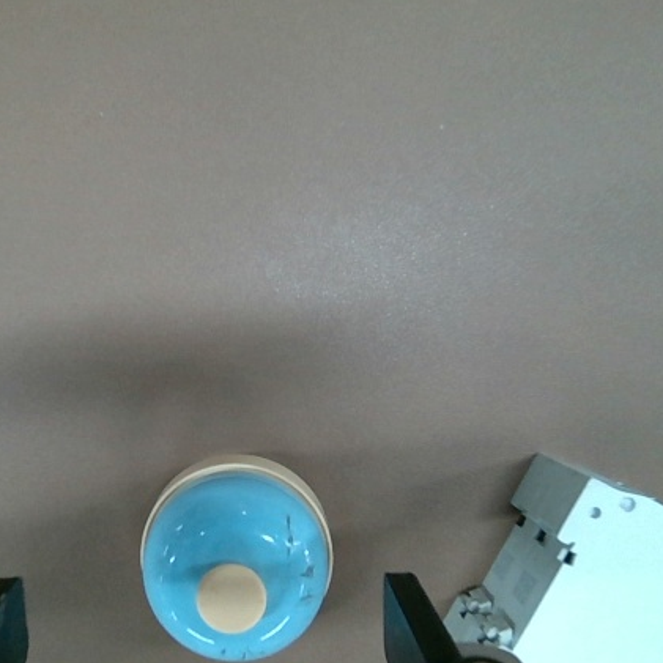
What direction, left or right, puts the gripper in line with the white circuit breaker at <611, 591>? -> Right.
